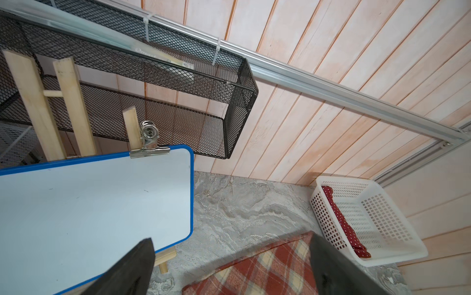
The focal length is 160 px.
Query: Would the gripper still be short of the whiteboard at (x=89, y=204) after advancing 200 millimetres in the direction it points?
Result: Nope
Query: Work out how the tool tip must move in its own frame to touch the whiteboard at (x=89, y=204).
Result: Measured from the fingertips in gripper coordinates, the whiteboard at (x=89, y=204) lies 19 centimetres to the left, 7 centimetres down and 10 centimetres forward.
